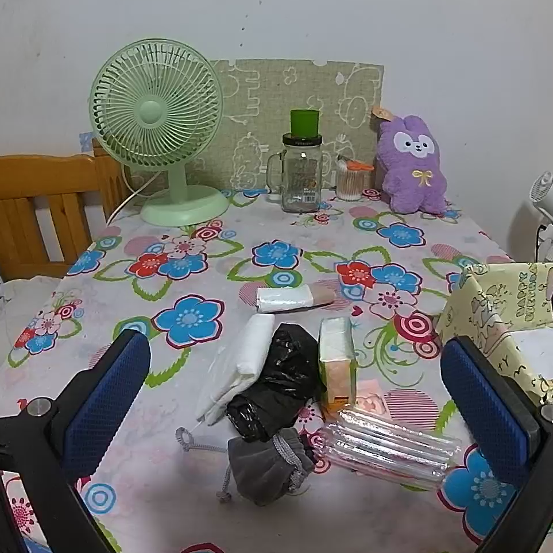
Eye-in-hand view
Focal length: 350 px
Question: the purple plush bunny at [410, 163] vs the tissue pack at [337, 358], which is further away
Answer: purple plush bunny

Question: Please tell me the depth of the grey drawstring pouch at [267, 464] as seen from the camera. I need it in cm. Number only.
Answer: 20.4

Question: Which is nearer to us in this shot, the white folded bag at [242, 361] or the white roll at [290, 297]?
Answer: white folded bag

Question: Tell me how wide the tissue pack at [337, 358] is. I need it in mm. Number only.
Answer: 26

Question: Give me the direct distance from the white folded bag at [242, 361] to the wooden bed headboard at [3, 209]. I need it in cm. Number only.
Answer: 89.2

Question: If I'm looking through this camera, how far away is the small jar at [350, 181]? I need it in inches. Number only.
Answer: 28.2

